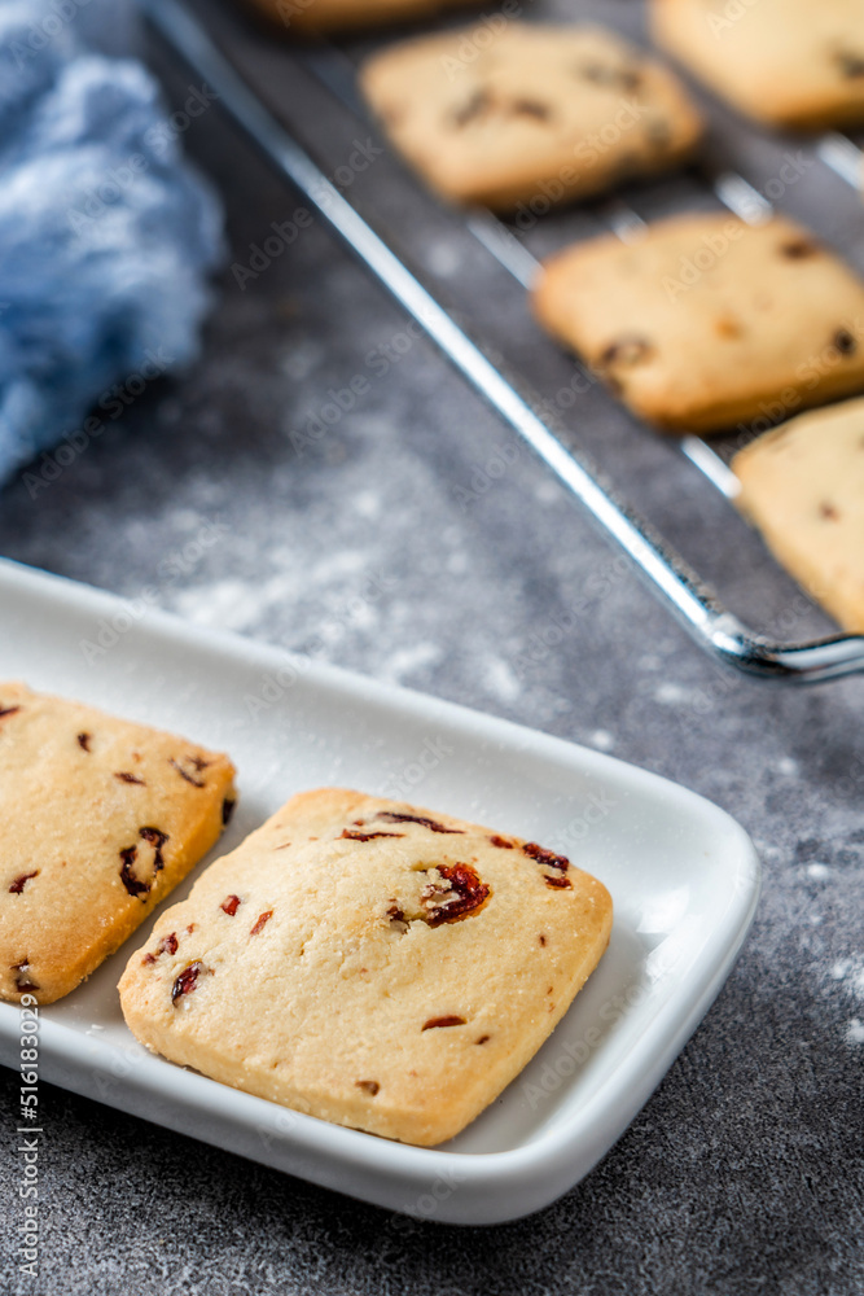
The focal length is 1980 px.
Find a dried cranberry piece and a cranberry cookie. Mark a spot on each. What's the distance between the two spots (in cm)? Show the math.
Dried cranberry piece: pixel (417, 819), depth ≈ 25.4 cm
Cranberry cookie: pixel (369, 964), depth ≈ 23.3 cm
Gap across the image ≈ 1.6 cm
Depth gap = 25.4 - 23.3 = 2.1 cm
Distance = √(gap across the image² + depth gap²) = √(1.6² + 2.1²) = 2.6 cm
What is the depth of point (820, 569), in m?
0.299
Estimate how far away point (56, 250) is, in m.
0.328
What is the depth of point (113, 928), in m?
0.244
